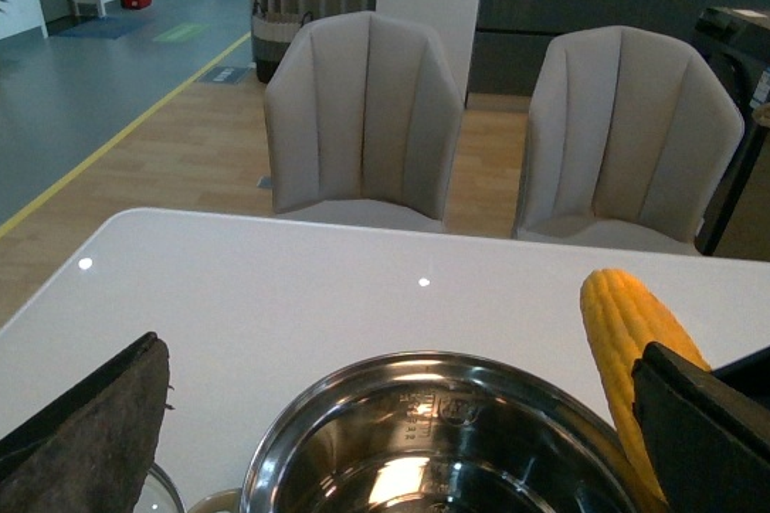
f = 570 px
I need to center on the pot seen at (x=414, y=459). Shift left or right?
right
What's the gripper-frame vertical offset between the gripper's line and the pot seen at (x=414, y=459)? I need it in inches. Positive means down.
10.6
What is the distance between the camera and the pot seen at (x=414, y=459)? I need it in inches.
15.8
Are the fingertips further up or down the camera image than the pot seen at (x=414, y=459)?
up
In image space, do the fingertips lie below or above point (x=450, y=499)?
above
